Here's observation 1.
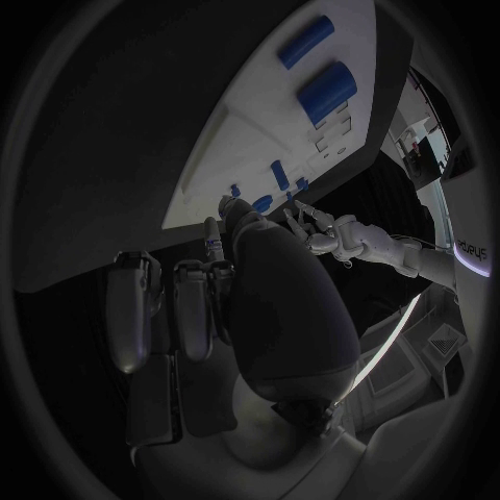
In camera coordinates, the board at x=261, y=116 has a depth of 12.5 cm.
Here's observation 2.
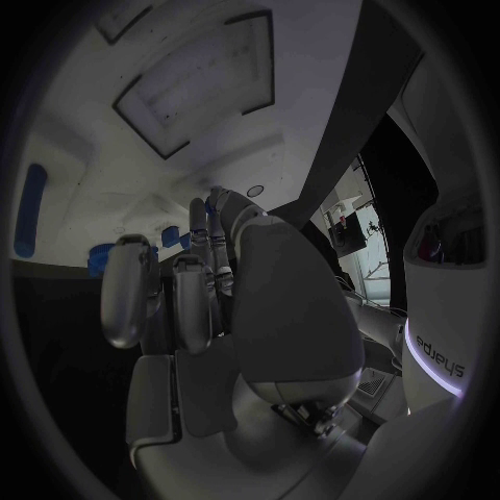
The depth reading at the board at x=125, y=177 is 7.9 cm.
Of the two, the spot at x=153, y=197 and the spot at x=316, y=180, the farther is the spot at x=316, y=180.
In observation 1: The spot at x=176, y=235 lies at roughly 30.8 cm from the camera.
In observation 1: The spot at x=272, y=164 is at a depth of 19.7 cm.
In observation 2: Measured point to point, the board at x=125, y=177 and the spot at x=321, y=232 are 168.3 cm apart.
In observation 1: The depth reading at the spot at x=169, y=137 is 10.9 cm.
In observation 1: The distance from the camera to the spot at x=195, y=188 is 16.5 cm.
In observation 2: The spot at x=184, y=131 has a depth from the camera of 5.9 cm.
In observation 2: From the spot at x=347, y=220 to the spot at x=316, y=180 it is 164.8 cm.
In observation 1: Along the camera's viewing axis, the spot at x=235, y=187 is 20.2 cm out.
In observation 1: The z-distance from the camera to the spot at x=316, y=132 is 16.1 cm.
